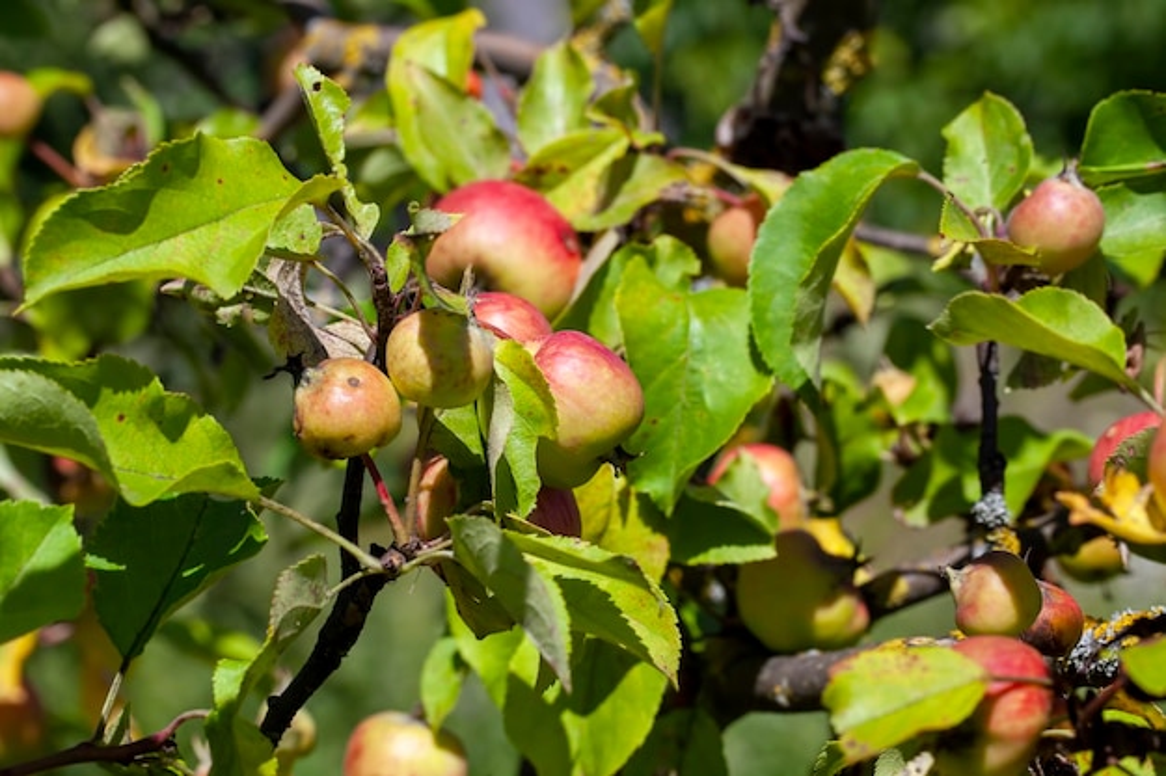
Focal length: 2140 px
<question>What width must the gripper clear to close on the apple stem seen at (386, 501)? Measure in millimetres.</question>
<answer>3 millimetres</answer>
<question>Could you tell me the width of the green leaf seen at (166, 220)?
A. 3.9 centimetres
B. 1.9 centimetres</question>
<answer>A.</answer>
